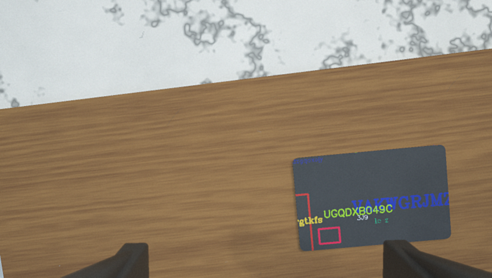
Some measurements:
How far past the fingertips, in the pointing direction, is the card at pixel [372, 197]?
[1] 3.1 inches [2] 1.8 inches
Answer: 1
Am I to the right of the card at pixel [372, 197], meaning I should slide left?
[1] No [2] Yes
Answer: 1
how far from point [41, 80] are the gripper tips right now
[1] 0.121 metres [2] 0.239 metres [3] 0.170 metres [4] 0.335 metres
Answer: 3
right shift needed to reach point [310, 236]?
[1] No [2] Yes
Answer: 2
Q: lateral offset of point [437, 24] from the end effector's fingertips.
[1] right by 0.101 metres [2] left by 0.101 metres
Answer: 1
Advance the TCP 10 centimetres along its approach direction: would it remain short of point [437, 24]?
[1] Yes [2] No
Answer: 2
